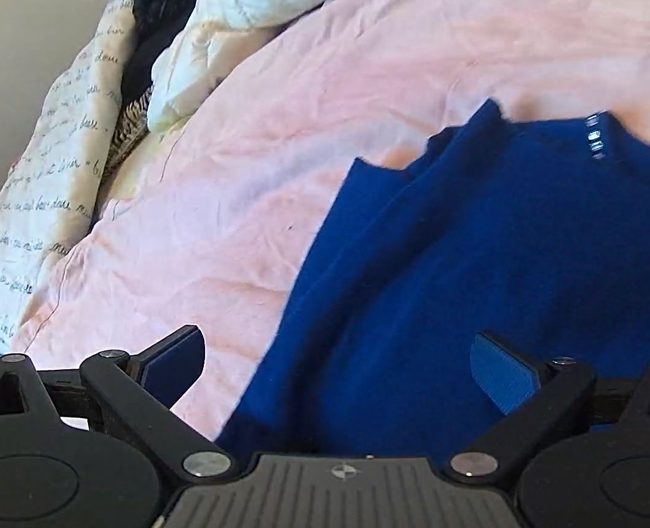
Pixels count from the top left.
Please verify whether the lens is less than 10 centimetres from the point at column 330, row 101.
No.

Depth difference? the point at column 38, row 225 vs. the point at column 334, row 332.
37.3 centimetres.

Would the point at column 429, row 237 be farther from the viewpoint than the point at column 205, row 97?
No.

How far is the point at column 359, row 390 from where the picture was taken?
20.6 centimetres.

In this picture, how far from the camera is the point at column 293, row 190?
30.9 centimetres.

Estimate the distance that separates the point at column 293, row 190 and the point at column 359, row 390.
15.4 centimetres.

